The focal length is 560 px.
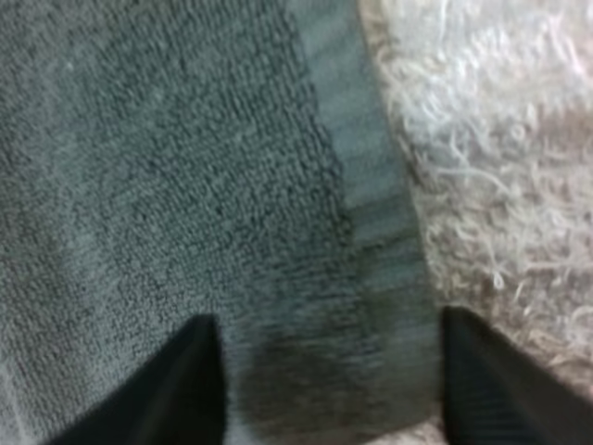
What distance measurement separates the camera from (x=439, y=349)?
11.3 centimetres

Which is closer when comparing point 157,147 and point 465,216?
point 465,216

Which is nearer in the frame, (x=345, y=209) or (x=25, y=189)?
(x=345, y=209)

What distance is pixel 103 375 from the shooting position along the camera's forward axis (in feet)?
0.522

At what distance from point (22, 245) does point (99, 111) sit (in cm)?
5.1

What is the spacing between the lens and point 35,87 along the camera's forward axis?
0.473 feet

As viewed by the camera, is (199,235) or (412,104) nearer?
(412,104)

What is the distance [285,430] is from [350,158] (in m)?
0.064

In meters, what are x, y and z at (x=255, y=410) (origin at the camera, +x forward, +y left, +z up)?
(0.133, 0.011, -0.042)

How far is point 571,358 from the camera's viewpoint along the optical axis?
10.0 cm

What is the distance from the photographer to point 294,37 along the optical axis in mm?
109

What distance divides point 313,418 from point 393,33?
0.082 metres

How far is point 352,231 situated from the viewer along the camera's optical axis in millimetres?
113

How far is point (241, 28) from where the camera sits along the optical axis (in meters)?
0.113

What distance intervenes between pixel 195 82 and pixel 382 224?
1.96 inches

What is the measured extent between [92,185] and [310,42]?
6.9cm

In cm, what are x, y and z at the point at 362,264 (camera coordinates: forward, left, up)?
(11.4, -1.2, -0.7)

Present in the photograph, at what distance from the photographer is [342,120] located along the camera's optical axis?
10.9 centimetres

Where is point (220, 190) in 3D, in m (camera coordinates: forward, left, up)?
(0.124, 0.018, 0.009)

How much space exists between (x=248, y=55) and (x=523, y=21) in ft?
0.170

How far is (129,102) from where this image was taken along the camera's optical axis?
0.130 m
